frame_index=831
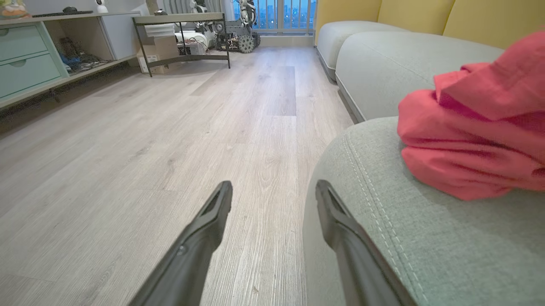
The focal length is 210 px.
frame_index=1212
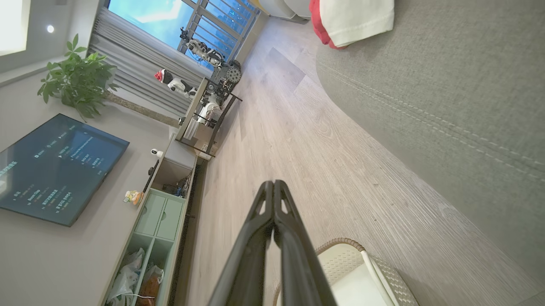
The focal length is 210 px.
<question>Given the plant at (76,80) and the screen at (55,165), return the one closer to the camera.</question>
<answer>the screen</answer>
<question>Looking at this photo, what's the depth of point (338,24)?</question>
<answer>0.26 m</answer>
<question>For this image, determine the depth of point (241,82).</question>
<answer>2.92 m</answer>
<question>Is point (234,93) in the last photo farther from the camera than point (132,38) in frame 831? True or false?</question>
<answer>true</answer>
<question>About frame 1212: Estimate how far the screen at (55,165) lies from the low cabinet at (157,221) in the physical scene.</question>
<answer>1.12 m</answer>
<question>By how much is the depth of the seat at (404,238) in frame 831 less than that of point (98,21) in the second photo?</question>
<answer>2.91 m</answer>
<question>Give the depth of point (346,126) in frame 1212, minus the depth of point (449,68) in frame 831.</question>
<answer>0.26 m</answer>
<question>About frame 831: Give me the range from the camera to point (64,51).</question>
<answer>1.62 m</answer>
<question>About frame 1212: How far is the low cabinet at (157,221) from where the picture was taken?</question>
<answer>1.63 m</answer>
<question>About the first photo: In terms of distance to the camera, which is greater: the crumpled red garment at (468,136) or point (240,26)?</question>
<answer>point (240,26)</answer>
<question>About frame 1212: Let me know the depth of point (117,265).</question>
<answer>1.36 m</answer>
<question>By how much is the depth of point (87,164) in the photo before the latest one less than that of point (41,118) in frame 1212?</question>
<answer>1.36 m</answer>
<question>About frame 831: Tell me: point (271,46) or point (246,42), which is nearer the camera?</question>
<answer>point (246,42)</answer>
